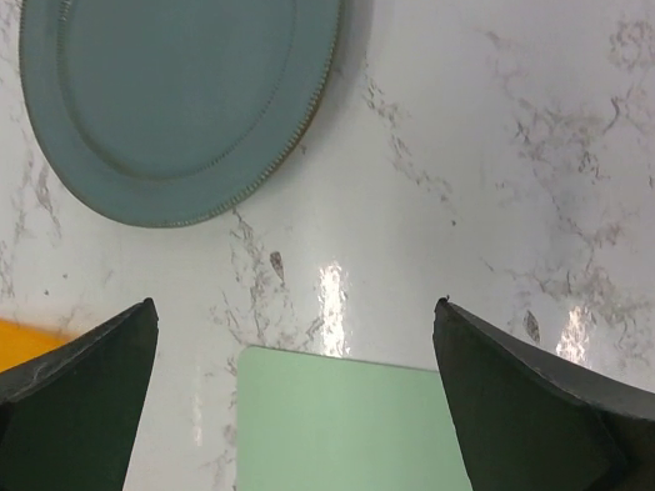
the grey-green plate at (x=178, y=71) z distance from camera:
271 millimetres
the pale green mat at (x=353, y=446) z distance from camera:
254 millimetres
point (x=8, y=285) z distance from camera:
348 millimetres
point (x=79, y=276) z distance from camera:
320 millimetres
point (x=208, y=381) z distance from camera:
285 millimetres
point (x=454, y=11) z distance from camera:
226 millimetres
